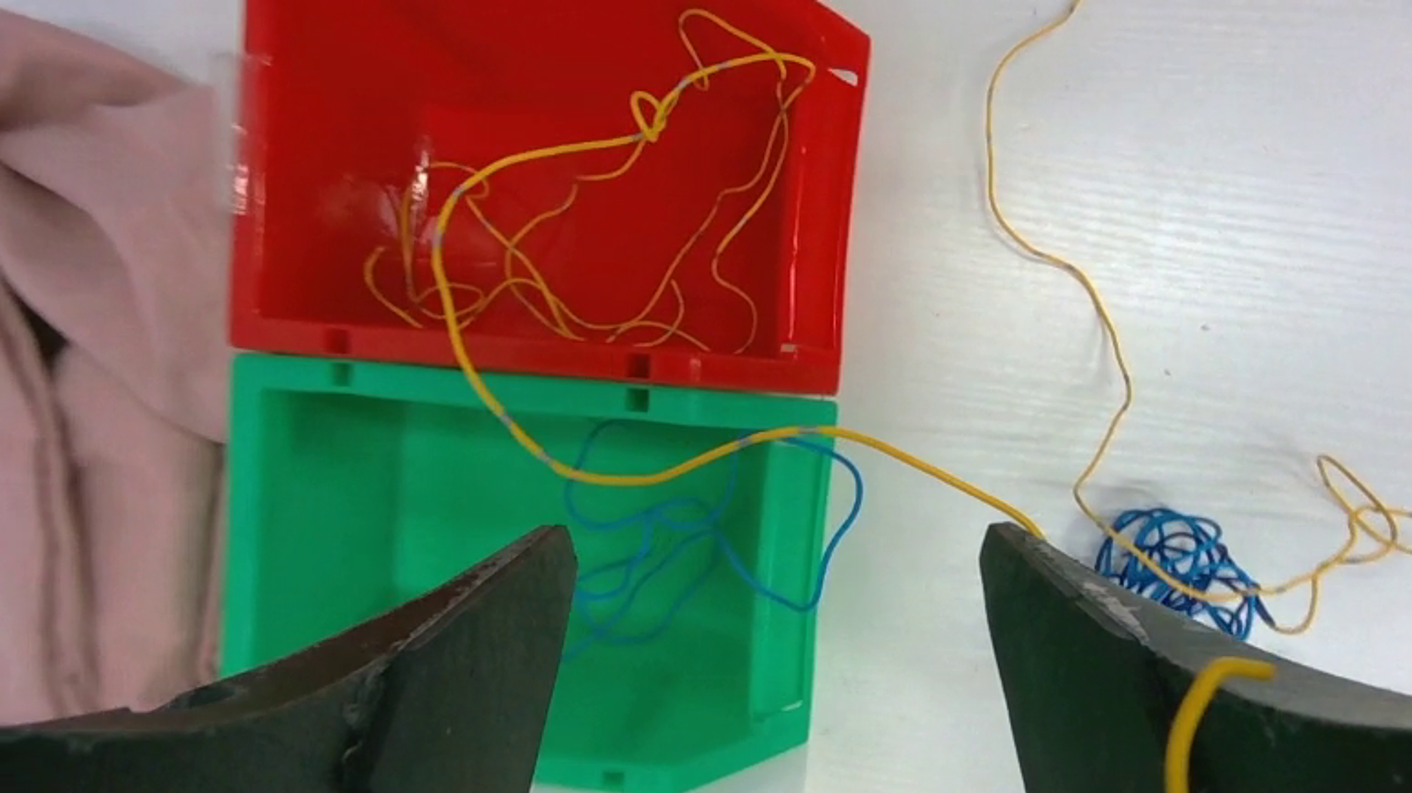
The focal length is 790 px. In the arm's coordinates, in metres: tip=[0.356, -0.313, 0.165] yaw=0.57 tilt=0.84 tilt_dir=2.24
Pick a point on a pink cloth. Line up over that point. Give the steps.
Pink cloth: at (115, 223)
Going straight down, the gripper lands at: (816, 480)
Offset right in the image ≈ -0.210 m
Offset up in the image ≈ 0.081 m
Image right, in the arm's axes = (cos(yaw), sin(yaw)) = (cos(0.57), sin(0.57)) = (0.842, 0.540)
Image up, in the arm's axes = (-sin(yaw), cos(yaw)) = (-0.540, 0.842)
Move = offset right × image right + offset up × image up = -0.210 × (0.842, 0.540) + 0.081 × (-0.540, 0.842) = (-0.221, -0.045) m
Goal = tip + move = (0.356, -0.313) + (-0.221, -0.045) = (0.135, -0.358) m
Distance to move = √((-0.221)² + (-0.045)²) = 0.226 m
Lined up before moving (within 0.02 m)? 0.226 ≥ 0.02, so no
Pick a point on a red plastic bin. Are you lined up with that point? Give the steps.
Red plastic bin: at (394, 86)
Going straight down, the gripper lands at: (816, 480)
Offset right in the image ≈ -0.148 m
Offset up in the image ≈ 0.138 m
Image right, in the arm's axes = (cos(yaw), sin(yaw)) = (cos(0.57), sin(0.57)) = (0.842, 0.540)
Image up, in the arm's axes = (-sin(yaw), cos(yaw)) = (-0.540, 0.842)
Move = offset right × image right + offset up × image up = -0.148 × (0.842, 0.540) + 0.138 × (-0.540, 0.842) = (-0.199, 0.036) m
Goal = tip + move = (0.356, -0.313) + (-0.199, 0.036) = (0.157, -0.277) m
Distance to move = √((-0.199)² + 0.036²) = 0.202 m
Lined up (within 0.02 m)? 0.202 ≥ 0.02, so no
